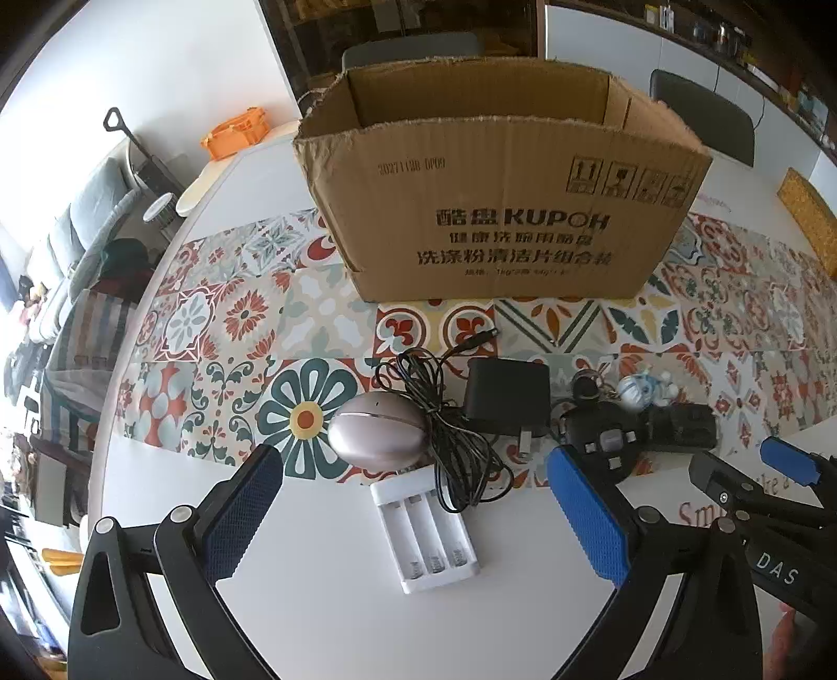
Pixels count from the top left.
Going by the picture, should the round black plug be shifted left or right to make it more off-centre?
A) left
B) right
B) right
If the image were rotated a full 360 degrees, which side would the round black plug be on, right or left?
A) right
B) left
A) right
